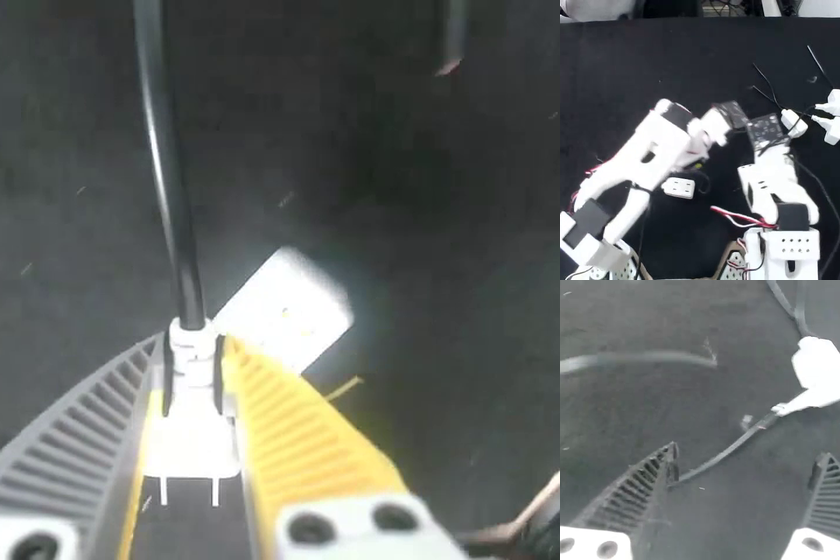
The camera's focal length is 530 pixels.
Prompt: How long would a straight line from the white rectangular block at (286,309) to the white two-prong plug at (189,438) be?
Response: around 6.4 centimeters

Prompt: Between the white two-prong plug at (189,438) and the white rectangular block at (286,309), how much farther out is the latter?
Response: around 5.3 centimeters

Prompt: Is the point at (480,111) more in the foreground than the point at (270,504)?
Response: no

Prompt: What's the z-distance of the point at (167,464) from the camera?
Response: around 12.8 centimeters

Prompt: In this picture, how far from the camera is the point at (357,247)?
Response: around 18.4 centimeters

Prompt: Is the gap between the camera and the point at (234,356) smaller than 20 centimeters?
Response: yes

